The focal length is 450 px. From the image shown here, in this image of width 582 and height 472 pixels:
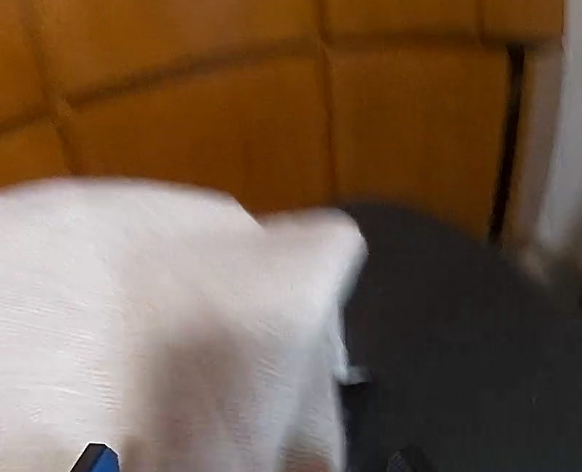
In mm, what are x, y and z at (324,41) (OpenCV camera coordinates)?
(45, -244, 522)

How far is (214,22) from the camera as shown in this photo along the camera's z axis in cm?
44.9

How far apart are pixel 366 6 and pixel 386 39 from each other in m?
0.056

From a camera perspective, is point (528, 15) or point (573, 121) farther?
point (573, 121)

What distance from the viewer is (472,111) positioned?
2.234ft

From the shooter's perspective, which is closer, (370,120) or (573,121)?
(370,120)

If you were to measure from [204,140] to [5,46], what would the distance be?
0.250 metres

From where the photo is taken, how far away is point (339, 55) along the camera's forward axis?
539 mm

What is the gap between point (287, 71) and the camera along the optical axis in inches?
20.44

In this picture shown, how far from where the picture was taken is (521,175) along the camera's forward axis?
32.21 inches

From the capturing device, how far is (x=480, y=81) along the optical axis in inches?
26.12

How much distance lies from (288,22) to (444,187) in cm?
38.3

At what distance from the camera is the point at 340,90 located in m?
0.559

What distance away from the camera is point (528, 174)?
0.827 metres

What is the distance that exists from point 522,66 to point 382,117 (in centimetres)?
34.3

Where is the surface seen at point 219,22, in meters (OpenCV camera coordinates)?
(-0.071, -0.239, 0.451)

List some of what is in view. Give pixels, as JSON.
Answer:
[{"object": "dark round table", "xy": [507, 401]}]

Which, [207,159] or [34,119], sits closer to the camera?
[34,119]
